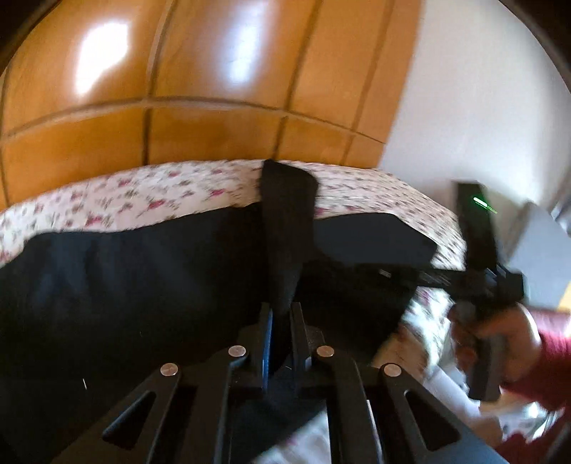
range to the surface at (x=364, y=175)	31.2 inches
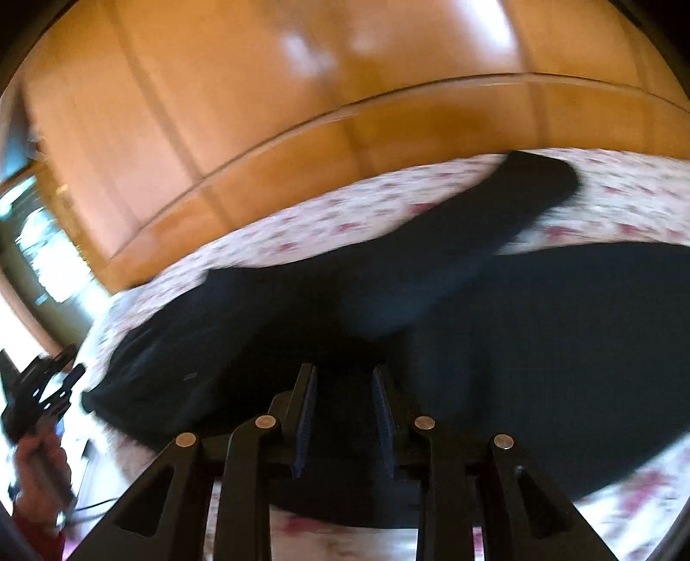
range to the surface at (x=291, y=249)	14.3 inches
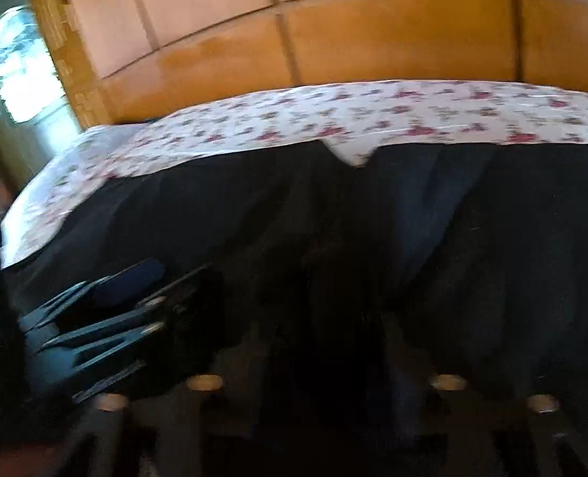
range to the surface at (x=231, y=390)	3.0 inches
